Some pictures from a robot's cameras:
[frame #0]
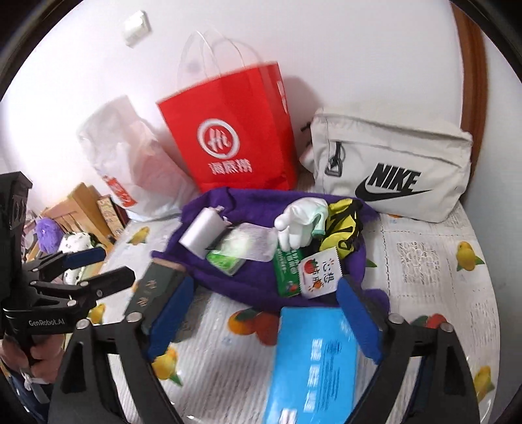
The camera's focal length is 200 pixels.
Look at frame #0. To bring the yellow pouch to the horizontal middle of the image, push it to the left.
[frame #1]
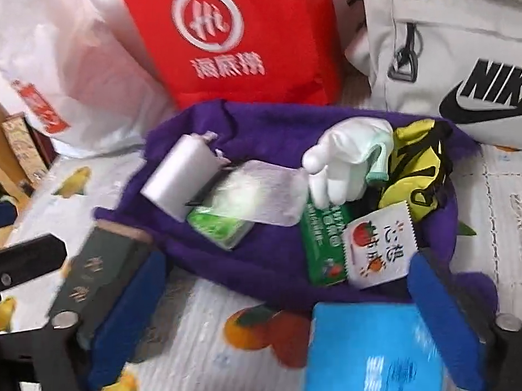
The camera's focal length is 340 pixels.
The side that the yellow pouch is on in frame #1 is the right.
